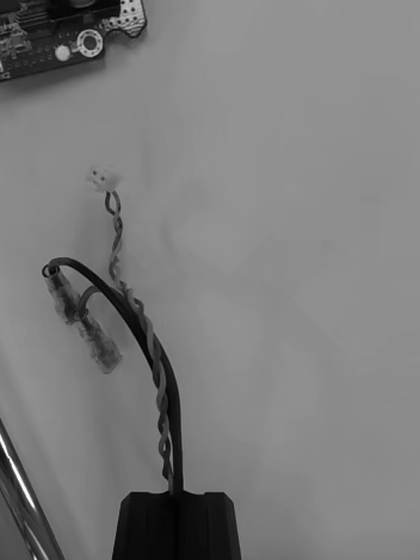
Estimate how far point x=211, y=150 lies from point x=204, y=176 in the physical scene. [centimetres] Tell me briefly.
Approximately 0.7 centimeters.
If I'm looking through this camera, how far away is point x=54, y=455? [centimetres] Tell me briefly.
15.3 centimeters.
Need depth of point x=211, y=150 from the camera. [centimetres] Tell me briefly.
Approximately 12.4 centimeters.
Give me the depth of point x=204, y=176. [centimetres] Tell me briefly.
12.6 centimeters.
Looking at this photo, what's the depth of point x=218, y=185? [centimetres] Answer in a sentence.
I'd say 12.7 centimeters.
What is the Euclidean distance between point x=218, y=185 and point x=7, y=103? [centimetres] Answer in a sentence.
It comes to 5.9 centimeters.
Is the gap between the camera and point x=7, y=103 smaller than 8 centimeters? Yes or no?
no
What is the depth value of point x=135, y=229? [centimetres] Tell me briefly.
13.0 centimeters, roughly.
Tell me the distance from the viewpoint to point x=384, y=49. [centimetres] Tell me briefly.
Approximately 12.0 centimeters.
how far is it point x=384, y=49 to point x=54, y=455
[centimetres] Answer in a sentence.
They're about 15.4 centimeters apart.
